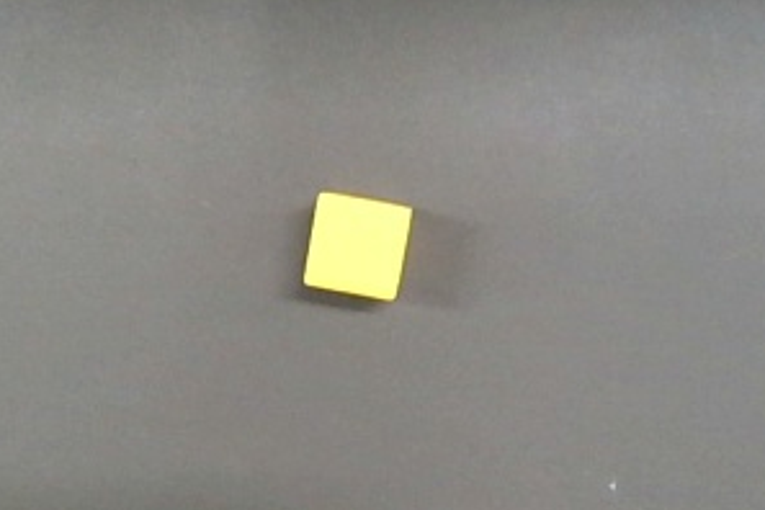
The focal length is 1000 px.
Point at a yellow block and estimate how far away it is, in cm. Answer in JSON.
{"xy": [359, 233], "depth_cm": 52.3}
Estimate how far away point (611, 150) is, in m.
0.561
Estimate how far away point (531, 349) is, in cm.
57.5
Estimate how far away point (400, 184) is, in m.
0.571
